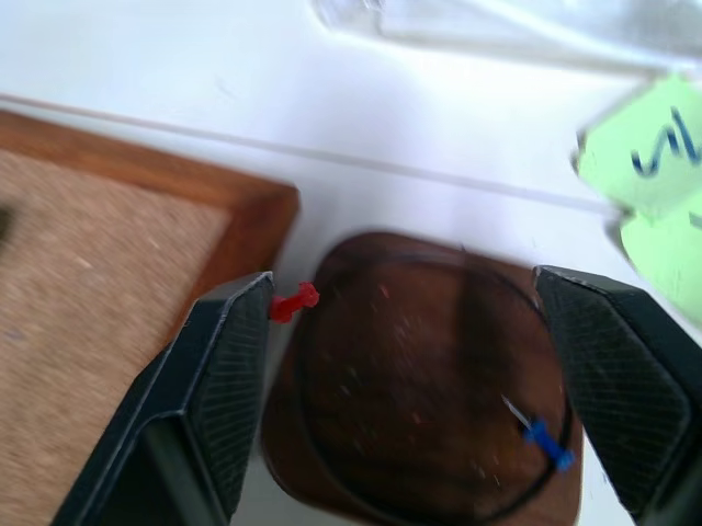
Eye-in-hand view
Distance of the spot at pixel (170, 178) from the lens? From the lens, the spot at pixel (170, 178) is about 0.164 m away.
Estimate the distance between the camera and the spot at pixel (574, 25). The photo places the spot at pixel (574, 25) at a depth of 0.206 m.
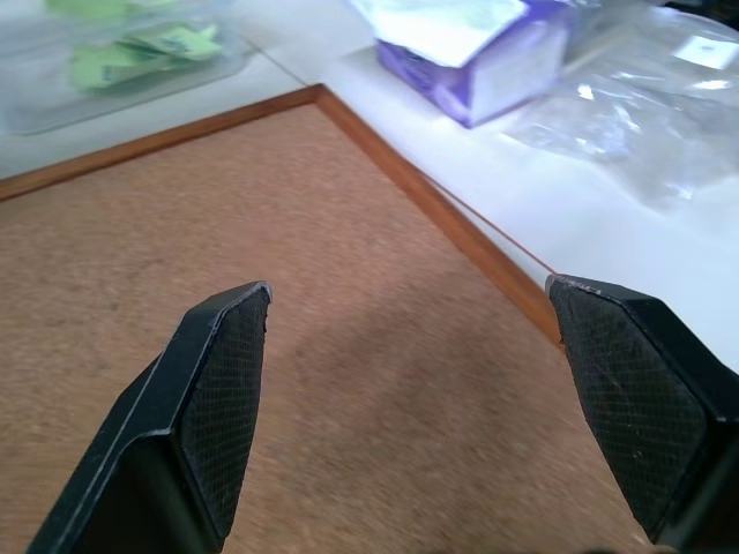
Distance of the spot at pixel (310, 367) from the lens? From the lens, the spot at pixel (310, 367) is about 0.205 m away.
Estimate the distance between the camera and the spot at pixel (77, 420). The photo places the spot at pixel (77, 420) at a depth of 0.188 m.
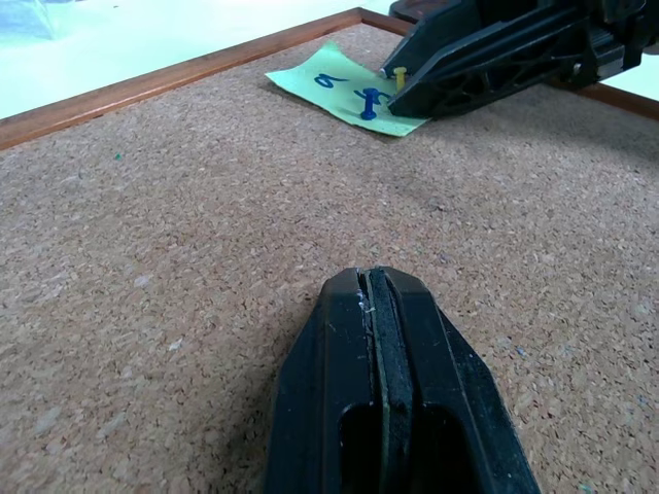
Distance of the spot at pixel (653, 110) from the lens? From the lens, the spot at pixel (653, 110) is about 0.204 m away.
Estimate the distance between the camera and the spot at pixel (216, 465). The photo places the spot at pixel (216, 465) at a depth of 0.081 m.
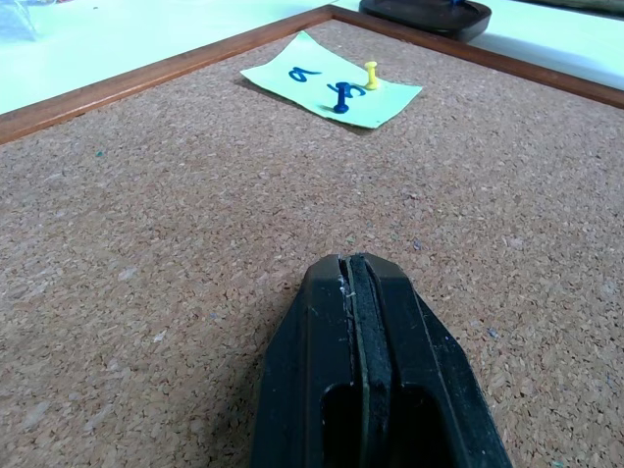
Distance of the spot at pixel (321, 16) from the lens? From the lens, the spot at pixel (321, 16) is about 0.272 m away.
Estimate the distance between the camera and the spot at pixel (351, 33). The photo places the spot at pixel (351, 33) at a depth of 0.257 m.
